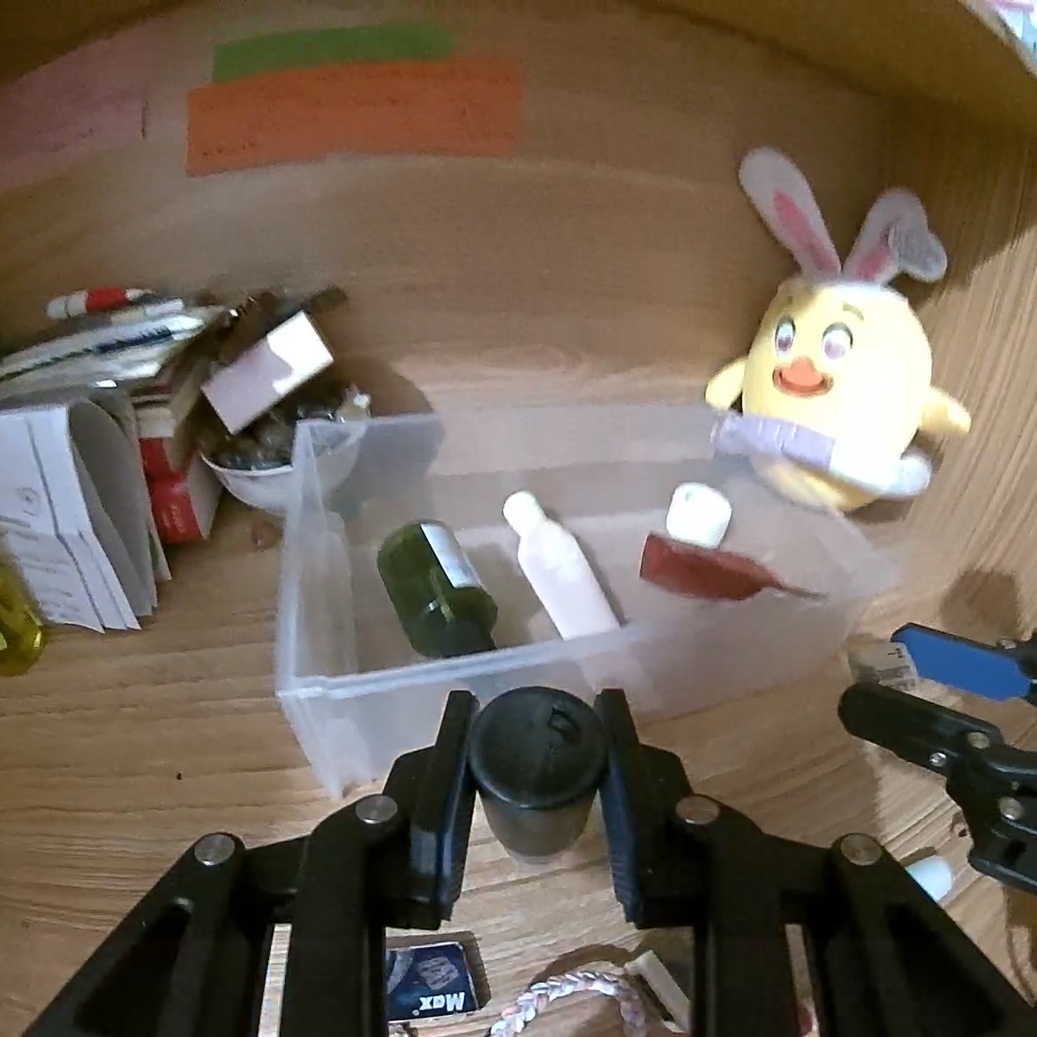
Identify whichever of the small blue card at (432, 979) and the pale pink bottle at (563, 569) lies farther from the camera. the pale pink bottle
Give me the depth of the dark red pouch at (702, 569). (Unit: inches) roughly 10.6 in
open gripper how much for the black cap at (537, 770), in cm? roughly 2.7 cm
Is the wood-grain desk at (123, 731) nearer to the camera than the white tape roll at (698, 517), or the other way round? the wood-grain desk
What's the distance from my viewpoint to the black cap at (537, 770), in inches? roughly 3.9 in
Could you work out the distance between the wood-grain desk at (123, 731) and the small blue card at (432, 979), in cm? roughly 17.9 cm
